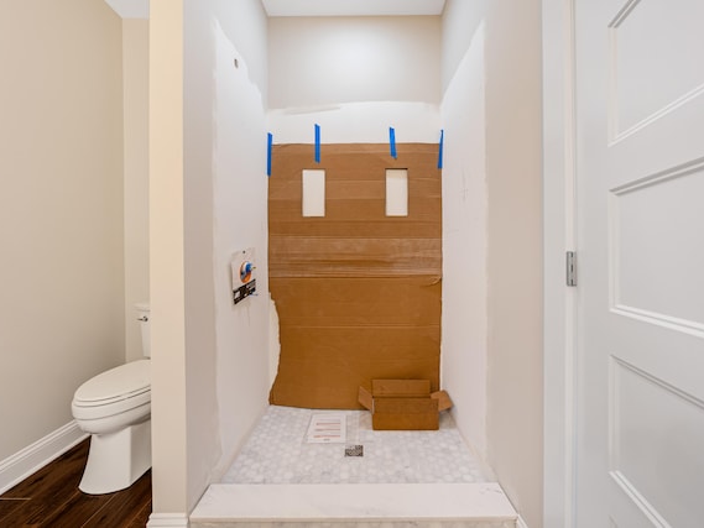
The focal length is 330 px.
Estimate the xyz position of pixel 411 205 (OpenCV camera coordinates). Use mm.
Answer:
(413, -399, 2263)

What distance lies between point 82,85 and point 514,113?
2469mm

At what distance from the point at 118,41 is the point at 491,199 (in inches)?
107

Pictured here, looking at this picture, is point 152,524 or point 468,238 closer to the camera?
point 152,524

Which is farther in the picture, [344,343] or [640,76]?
[344,343]

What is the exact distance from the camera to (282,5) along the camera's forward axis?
2181mm

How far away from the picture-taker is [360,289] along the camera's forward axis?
2.29 meters

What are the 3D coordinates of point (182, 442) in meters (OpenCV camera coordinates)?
(-0.62, 0.66, 1.24)

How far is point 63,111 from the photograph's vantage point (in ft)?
6.43

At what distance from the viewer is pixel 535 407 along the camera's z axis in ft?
3.51

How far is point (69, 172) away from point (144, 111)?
68cm

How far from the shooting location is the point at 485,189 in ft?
4.92

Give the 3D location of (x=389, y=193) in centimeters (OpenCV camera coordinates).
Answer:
(26, -49, 230)

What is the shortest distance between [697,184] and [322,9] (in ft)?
7.90

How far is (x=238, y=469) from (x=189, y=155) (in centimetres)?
145

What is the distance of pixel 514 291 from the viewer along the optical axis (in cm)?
121

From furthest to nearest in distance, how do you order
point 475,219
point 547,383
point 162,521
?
point 475,219, point 162,521, point 547,383

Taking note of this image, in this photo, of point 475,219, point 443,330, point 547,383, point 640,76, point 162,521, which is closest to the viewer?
point 640,76

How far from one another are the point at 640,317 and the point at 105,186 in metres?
2.79

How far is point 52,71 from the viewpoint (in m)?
1.89

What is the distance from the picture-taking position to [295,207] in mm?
2300

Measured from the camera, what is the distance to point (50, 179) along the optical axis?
1881mm

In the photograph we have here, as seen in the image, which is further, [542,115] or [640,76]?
[542,115]
